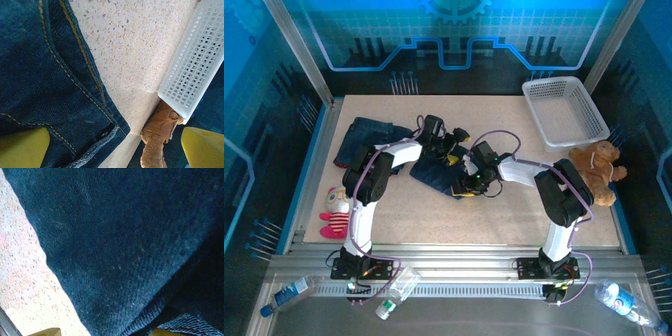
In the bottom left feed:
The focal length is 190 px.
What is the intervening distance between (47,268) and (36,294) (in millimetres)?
46

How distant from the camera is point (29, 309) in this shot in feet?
0.72

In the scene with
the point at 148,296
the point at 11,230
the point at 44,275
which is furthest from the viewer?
the point at 11,230

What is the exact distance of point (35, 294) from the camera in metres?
0.20

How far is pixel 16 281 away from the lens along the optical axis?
0.743ft

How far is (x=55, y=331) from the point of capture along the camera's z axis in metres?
0.08

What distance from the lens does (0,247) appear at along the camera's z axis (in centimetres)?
23.4

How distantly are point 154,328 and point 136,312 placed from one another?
0.01m

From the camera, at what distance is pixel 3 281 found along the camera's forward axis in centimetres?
25.5

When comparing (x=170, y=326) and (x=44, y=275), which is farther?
(x=44, y=275)

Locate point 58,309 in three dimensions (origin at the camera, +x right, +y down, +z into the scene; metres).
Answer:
(-0.051, 0.054, 0.177)

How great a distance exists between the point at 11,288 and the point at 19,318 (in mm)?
43

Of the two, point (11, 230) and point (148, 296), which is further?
point (11, 230)

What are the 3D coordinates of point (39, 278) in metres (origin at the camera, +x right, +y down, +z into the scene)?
(-0.073, 0.027, 0.188)

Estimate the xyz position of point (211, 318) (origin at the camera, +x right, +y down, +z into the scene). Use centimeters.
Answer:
(3.7, 2.5, 7.3)

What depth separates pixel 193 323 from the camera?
0.283 feet

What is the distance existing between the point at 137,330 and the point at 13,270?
191 millimetres

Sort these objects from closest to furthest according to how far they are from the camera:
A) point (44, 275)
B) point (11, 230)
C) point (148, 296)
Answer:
point (148, 296), point (44, 275), point (11, 230)

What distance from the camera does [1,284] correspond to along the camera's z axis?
0.868 feet

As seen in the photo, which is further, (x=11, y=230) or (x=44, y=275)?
(x=11, y=230)

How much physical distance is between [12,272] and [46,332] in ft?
0.57

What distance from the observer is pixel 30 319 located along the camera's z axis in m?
0.23
